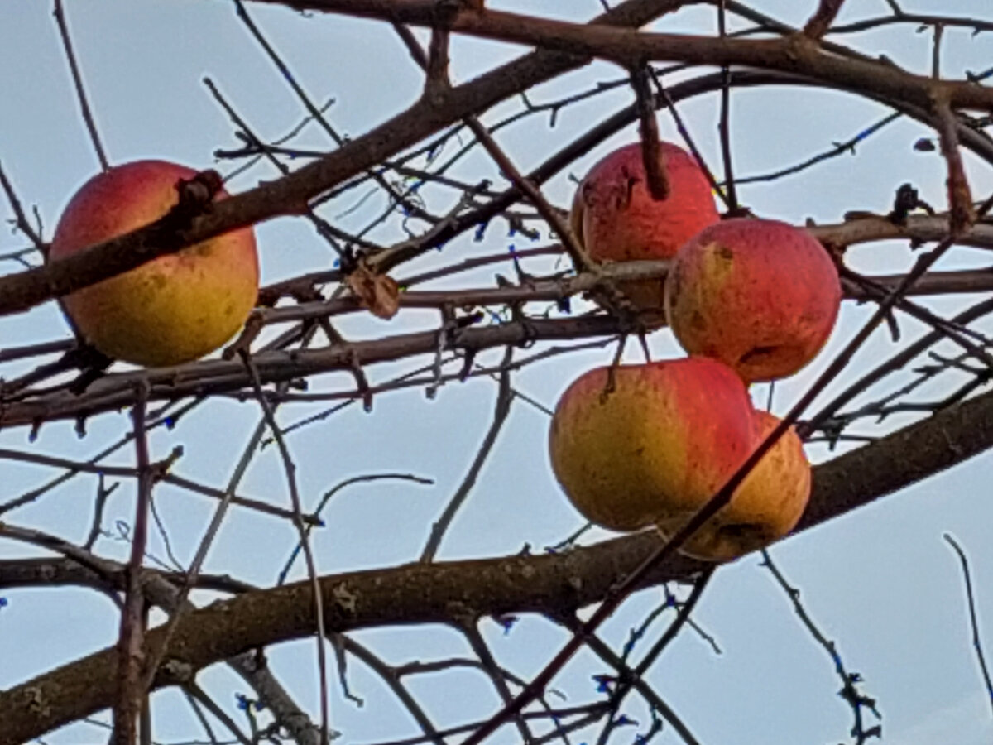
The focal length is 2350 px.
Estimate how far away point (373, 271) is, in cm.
74.5
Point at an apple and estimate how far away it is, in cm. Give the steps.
Location: (160, 285)
Opposite edges: (86, 182), (213, 348)
Size in the image = √((213 − 86)² + (348 − 182)²) = 209 px
Actual size ≈ 6.6 cm
Depth = focal length × actual size ÷ size in the image = 2350 × 6.6 ÷ 209 = 74.2 cm
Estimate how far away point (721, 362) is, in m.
0.789
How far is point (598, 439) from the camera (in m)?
0.760
